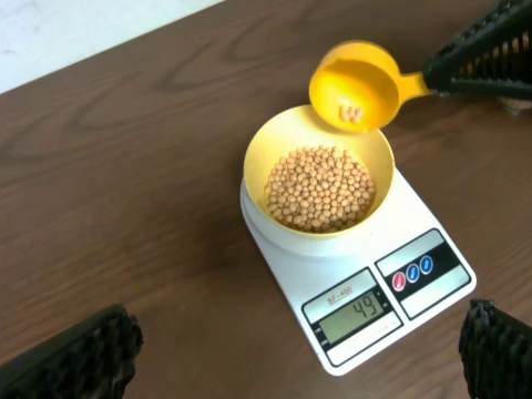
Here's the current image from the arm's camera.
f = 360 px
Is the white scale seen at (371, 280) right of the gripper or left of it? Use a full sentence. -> To reach the white scale seen at (371, 280), the hand has to go right.
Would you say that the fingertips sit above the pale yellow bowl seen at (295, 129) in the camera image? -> No.
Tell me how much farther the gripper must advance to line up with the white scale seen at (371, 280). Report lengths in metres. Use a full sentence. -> The fingertips would draw even with the white scale seen at (371, 280) after a forward move of 0.175m.
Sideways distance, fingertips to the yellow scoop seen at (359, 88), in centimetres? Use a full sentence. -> The lateral shift required before the jaws line up with the yellow scoop seen at (359, 88) is 4.2cm to the right.
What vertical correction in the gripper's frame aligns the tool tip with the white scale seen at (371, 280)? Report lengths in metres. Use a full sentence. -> The up/down move of the end effector in its own frame that lines it up with the white scale seen at (371, 280) is 0.125m down.
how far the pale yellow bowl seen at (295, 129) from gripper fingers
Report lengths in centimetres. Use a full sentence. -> Measured at the fingertips, my distance to the pale yellow bowl seen at (295, 129) is 24.6cm.
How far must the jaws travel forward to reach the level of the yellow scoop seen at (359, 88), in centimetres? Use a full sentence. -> Along where the gripper points, the separation between its tips and the yellow scoop seen at (359, 88) is 19.5cm.
